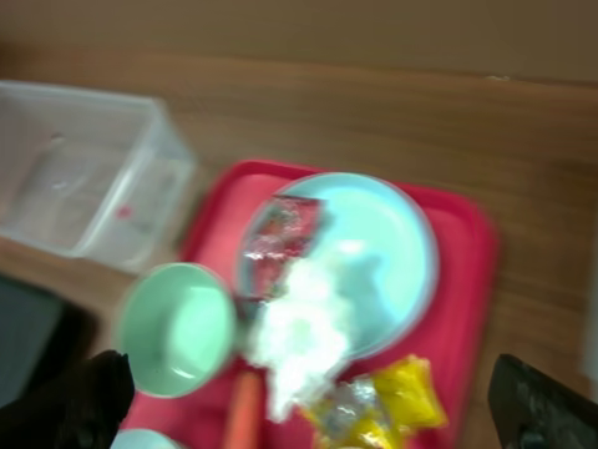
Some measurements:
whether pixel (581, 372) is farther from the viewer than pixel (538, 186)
no

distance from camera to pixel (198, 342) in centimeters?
About 40.1 centimeters.

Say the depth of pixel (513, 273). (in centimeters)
It's 34.9 centimeters away.

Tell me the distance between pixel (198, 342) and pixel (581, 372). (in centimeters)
It's about 33.2 centimeters.

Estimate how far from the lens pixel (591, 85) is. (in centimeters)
Roughly 39.8 centimeters from the viewpoint.

